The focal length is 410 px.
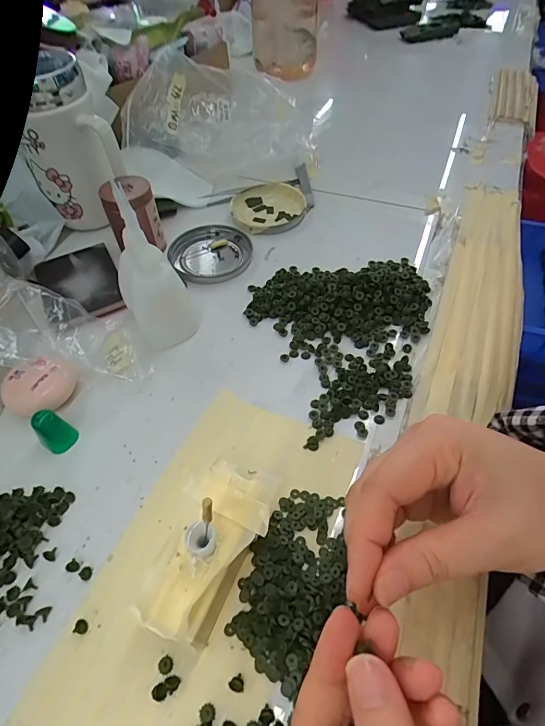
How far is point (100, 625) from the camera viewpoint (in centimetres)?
21.3

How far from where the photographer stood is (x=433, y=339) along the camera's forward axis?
1.051 ft

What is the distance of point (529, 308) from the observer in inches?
33.88

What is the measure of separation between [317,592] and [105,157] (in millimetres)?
386

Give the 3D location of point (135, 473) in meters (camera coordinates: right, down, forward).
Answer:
(-0.088, 0.071, 0.265)

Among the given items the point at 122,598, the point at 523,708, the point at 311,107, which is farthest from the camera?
the point at 311,107

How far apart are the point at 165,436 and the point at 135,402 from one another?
0.127ft

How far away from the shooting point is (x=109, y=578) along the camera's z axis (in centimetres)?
22.7

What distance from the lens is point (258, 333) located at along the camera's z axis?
13.26 inches

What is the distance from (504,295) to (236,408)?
0.249 m

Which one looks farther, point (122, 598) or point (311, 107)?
point (311, 107)

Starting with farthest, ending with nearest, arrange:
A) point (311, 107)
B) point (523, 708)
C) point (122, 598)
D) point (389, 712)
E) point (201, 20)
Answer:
point (311, 107)
point (201, 20)
point (523, 708)
point (122, 598)
point (389, 712)

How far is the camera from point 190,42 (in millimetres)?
525

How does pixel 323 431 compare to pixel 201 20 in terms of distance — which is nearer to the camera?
pixel 323 431

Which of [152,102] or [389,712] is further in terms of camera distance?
[152,102]

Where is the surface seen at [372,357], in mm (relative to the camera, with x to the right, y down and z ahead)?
(77, -5, 315)

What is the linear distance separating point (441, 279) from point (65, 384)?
319 mm

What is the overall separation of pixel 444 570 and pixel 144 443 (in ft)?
0.639

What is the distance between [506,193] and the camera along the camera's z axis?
442mm

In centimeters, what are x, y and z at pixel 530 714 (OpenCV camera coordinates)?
(15.5, 21.2, 24.7)

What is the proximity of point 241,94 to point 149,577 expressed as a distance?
50.8 cm

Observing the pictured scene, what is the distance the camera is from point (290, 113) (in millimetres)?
492

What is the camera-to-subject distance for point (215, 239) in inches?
16.52
